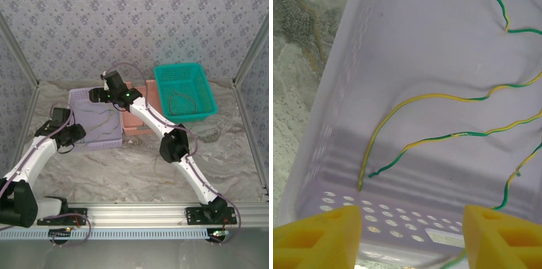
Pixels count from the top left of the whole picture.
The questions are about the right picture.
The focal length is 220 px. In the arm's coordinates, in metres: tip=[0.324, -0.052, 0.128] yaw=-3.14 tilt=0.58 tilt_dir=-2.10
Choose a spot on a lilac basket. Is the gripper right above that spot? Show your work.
Lilac basket: at (330, 134)
Spot straight below the gripper: (373, 178)
Gap right in the picture ≈ -0.037 m
Gap up in the picture ≈ 0.040 m
Picture right, in the arm's axes = (cos(yaw), sin(yaw)) = (cos(-3.14), sin(-3.14)) = (-1.000, -0.002)
Picture up, in the arm's axes = (-sin(yaw), cos(yaw)) = (0.002, -1.000)
Move = gap right × picture right + gap up × picture up = -0.037 × (-1.000, -0.002) + 0.040 × (0.002, -1.000) = (0.037, -0.040) m
Target = tip + move = (0.324, -0.052) + (0.037, -0.040) = (0.361, -0.092) m
Length of the move = √(0.037² + (-0.040)²) = 0.054 m
Lined up (within 0.02 m)? 0.054 ≥ 0.02, so no
